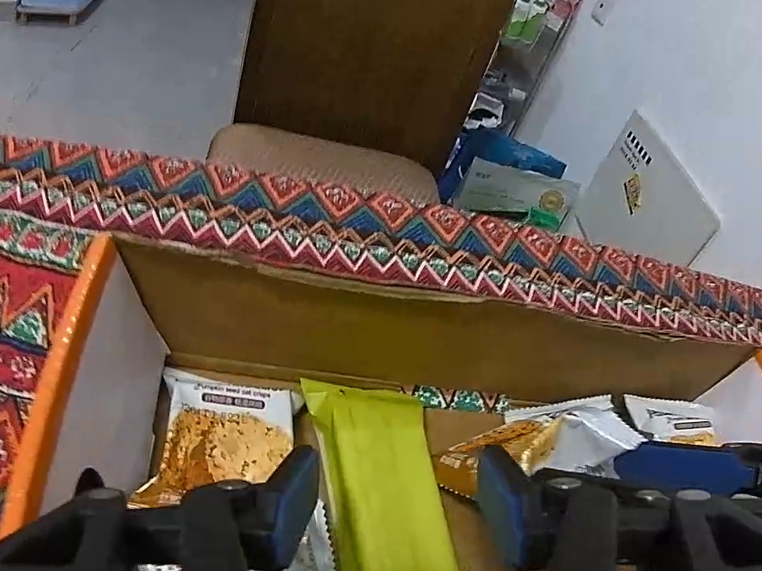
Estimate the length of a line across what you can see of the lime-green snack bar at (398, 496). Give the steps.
Physical size ≈ 4.2 cm
Opposite edges: (329, 512), (438, 487)
Size in pixels = √((438 - 329)² + (512 - 487)²) = 112 px
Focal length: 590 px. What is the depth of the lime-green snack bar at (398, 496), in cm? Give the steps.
Distance from the camera = focal length × physical size / size in pixels = 590 × 4.2 / 112 = 22.1 cm
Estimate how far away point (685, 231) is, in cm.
104.0
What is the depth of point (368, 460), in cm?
21.8
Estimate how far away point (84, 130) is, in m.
1.50
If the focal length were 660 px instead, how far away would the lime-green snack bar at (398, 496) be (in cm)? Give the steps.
Distance from the camera = focal length × physical size / size in pixels = 660 × 4.2 / 112 = 24.8 cm
